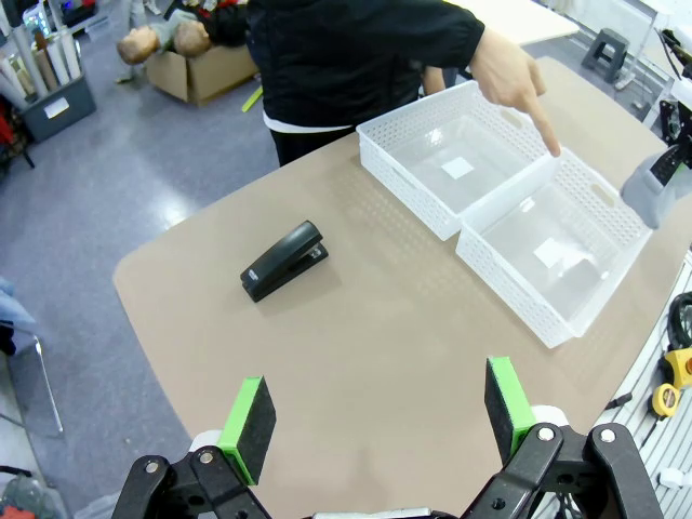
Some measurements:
The depth of the spot at pixel (x=89, y=191) is 69.3 in.
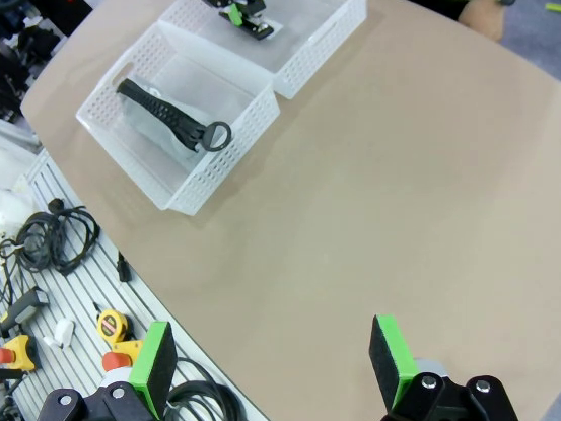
The depth of the spot at pixel (x=412, y=156) is 17.2 in.
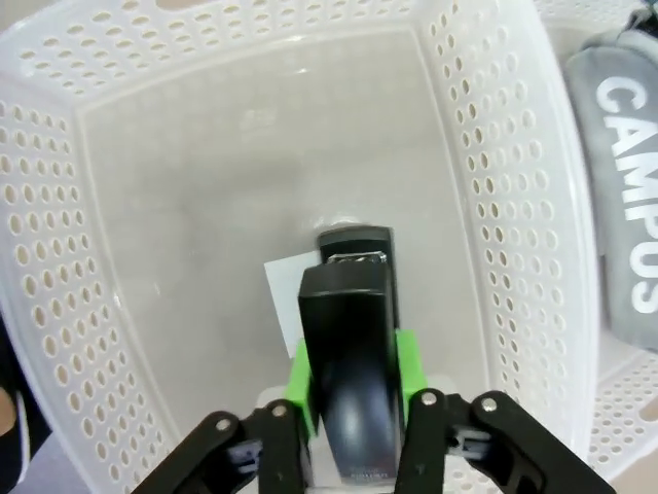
The depth of the spot at pixel (x=183, y=428) is 7.0 in.
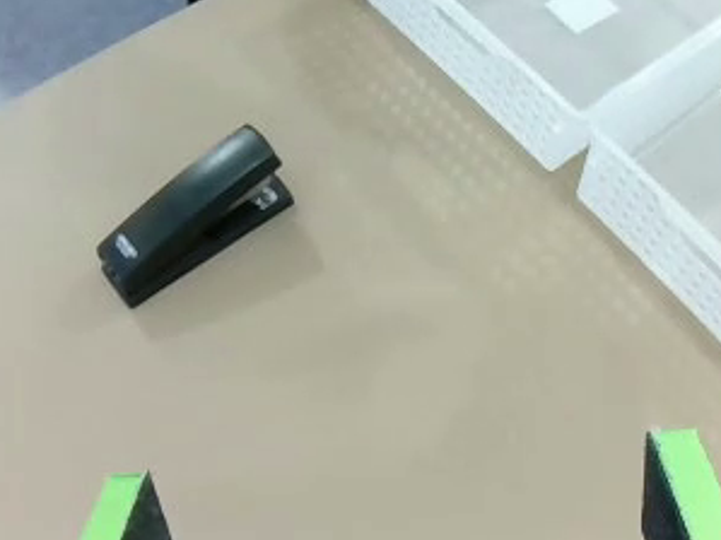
The depth of the spot at pixel (x=83, y=34) is 69.6 in.
